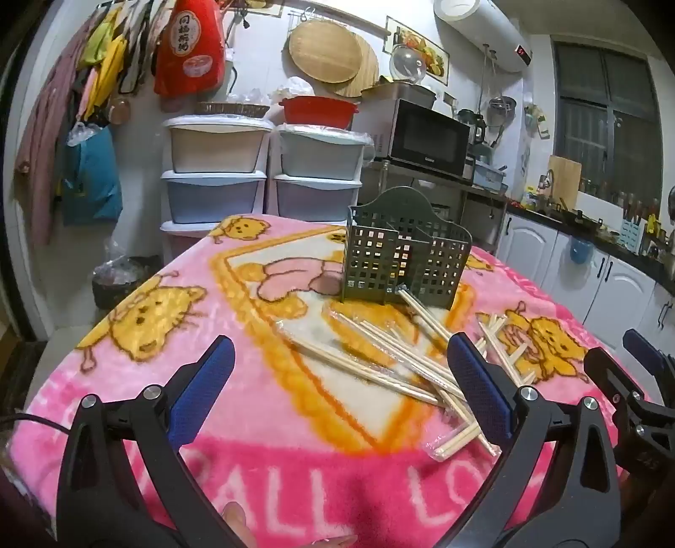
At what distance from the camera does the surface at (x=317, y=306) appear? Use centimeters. 33.0 cm
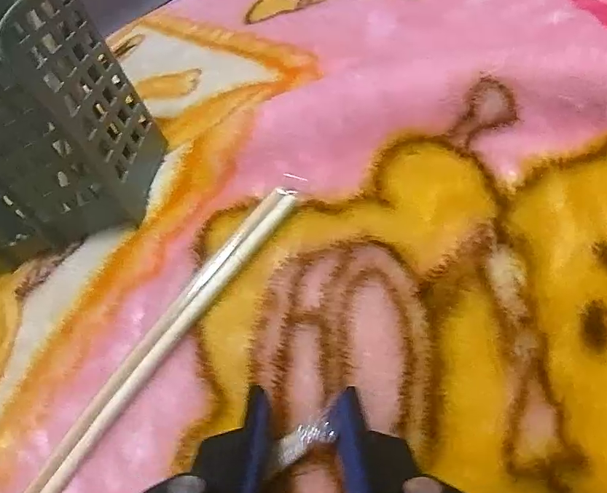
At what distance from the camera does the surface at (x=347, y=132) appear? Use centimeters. 18.2 cm
